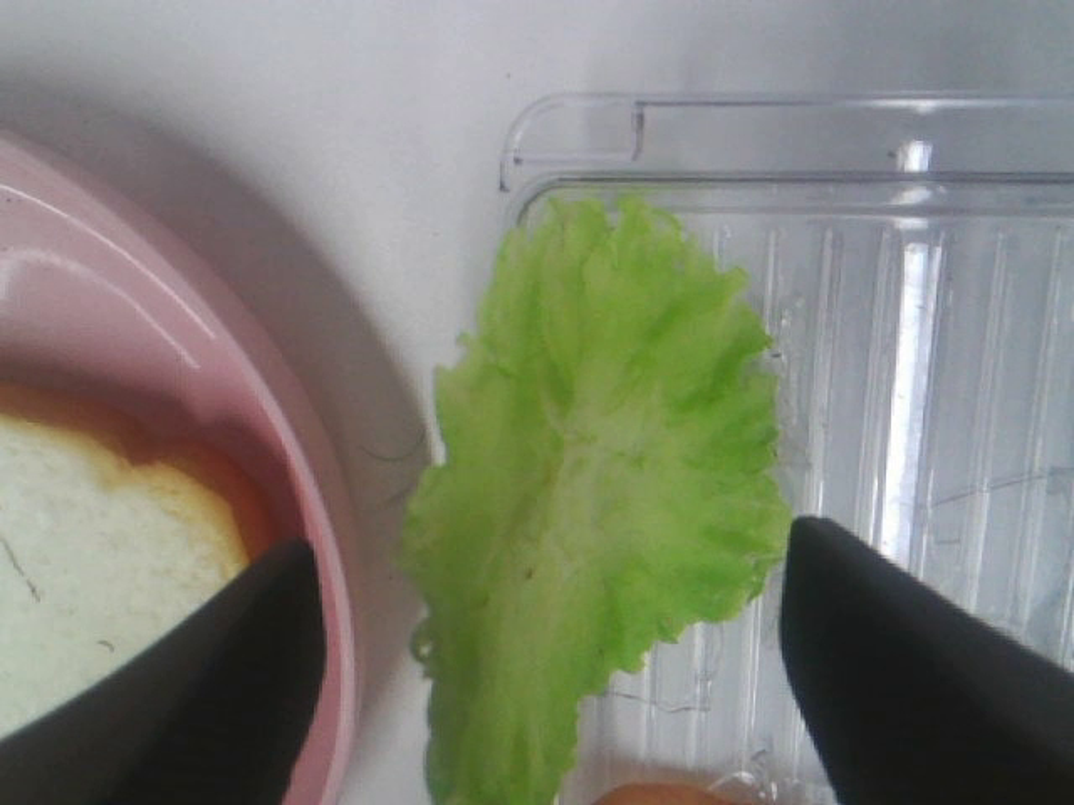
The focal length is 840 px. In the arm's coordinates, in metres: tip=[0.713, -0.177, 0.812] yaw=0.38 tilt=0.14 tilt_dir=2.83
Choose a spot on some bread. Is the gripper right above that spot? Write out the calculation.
Bread: pixel (125, 527)
Where the gripper would land: (547, 536)
Gap right in the picture ≈ -0.087 m
Gap up in the picture ≈ -0.015 m
Picture right, in the arm's axes = (cos(yaw), sin(yaw)) = (cos(0.38), sin(0.38)) = (0.929, 0.371)
Picture up, in the arm's axes = (-sin(yaw), cos(yaw)) = (-0.371, 0.929)
Move = gap right * picture right + gap up * picture up = -0.087 * (0.929, 0.371) + (-0.015) * (-0.371, 0.929) = (-0.075, -0.046) m
New position = tip + move = (0.713, -0.177) + (-0.075, -0.046) = (0.638, -0.223) m
Distance to move = sqrt((-0.075)^2 + (-0.046)^2) = 0.088 m
Lined up (within 0.02 m)? 0.088 >= 0.02, so no
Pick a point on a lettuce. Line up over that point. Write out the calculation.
Lettuce: pixel (601, 510)
Where the gripper would land: (547, 536)
Gap right in the picture ≈ 0.008 m
Gap up in the picture ≈ -0.010 m (as if seen from straight overhead; perspective puts the point's pixel above the landing spot)
Picture right, in the arm's axes = (cos(yaw), sin(yaw)) = (cos(0.38), sin(0.38)) = (0.929, 0.371)
Picture up, in the arm's axes = (-sin(yaw), cos(yaw)) = (-0.371, 0.929)
Move = gap right * picture right + gap up * picture up = 0.008 * (0.929, 0.371) + (-0.010) * (-0.371, 0.929) = (0.011, -0.006) m
New position = tip + move = (0.713, -0.177) + (0.011, -0.006) = (0.724, -0.183) m
Distance to move = sqrt(0.011^2 + (-0.006)^2) = 0.013 m
Lined up before the move (within 0.02 m)? 0.013 < 0.02, so yes
